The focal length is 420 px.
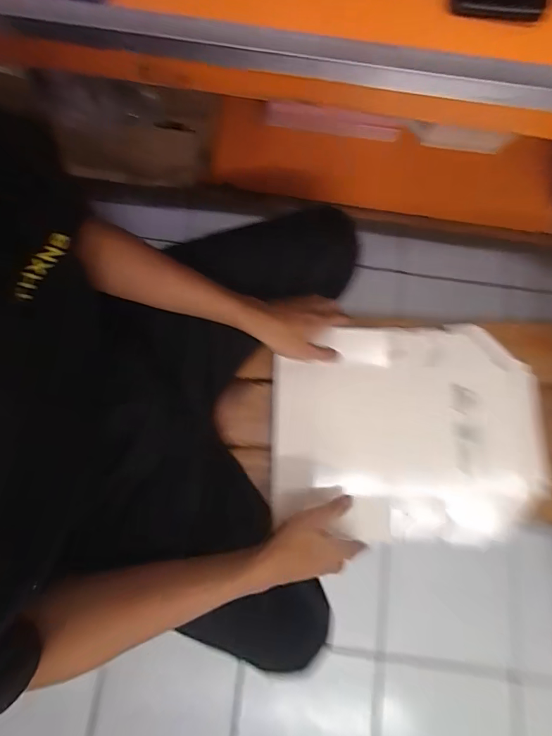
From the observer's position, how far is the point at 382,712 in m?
1.184

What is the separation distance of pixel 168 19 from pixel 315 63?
115 millimetres

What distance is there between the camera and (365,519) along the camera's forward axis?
62.5 centimetres

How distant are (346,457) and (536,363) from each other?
33.8 centimetres

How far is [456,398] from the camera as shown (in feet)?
2.068

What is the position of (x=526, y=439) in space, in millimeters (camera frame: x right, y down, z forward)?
(360, 93, 633)

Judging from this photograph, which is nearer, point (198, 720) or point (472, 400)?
point (472, 400)

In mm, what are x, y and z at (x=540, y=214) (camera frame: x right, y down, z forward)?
(598, -356, 906)

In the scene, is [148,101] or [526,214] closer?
[148,101]

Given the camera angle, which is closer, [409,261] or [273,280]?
[273,280]

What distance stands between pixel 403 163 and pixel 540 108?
662 millimetres

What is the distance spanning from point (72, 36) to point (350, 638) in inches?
46.45

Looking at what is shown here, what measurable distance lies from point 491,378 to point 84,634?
577 millimetres

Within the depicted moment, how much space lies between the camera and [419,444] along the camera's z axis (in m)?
0.631

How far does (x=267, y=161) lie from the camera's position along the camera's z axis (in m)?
0.834

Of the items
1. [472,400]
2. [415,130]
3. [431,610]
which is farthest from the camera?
[431,610]

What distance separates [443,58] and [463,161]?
2.348 ft

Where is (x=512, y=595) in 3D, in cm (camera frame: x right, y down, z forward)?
(52.8, 48.6, 104.2)

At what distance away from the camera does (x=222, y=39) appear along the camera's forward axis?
10.84 inches

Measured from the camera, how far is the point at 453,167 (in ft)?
2.935

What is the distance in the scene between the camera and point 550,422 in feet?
2.148

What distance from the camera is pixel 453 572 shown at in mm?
1074

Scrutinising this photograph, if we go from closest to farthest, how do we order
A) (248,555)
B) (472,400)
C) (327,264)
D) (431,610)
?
(248,555) → (327,264) → (472,400) → (431,610)
